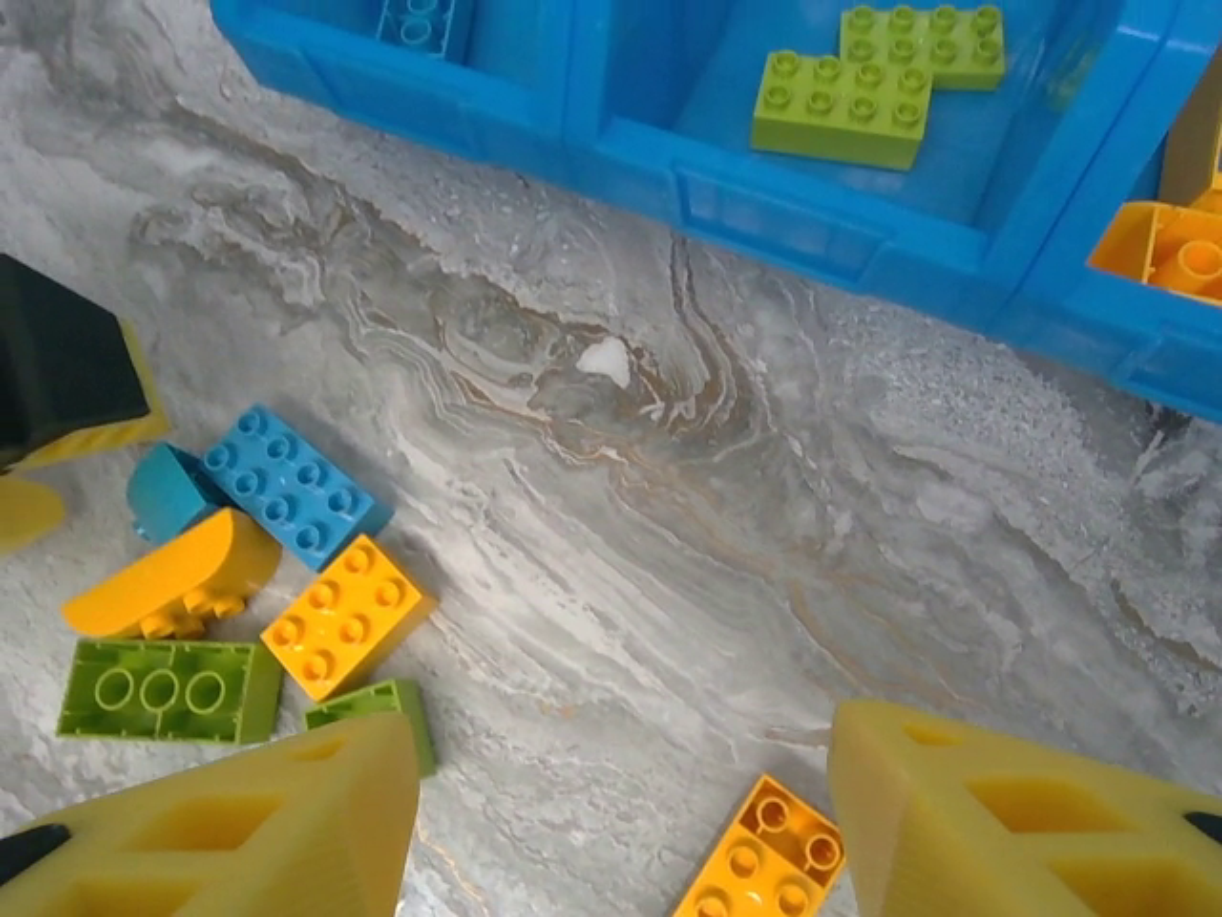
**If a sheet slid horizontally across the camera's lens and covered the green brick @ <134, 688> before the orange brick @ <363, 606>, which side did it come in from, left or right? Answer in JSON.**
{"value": "left"}

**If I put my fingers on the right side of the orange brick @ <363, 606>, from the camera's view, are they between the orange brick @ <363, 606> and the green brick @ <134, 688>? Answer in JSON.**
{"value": "no"}

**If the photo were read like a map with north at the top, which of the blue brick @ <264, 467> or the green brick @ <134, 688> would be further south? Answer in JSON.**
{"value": "the green brick"}

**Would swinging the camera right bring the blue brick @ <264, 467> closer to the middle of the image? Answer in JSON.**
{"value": "no"}

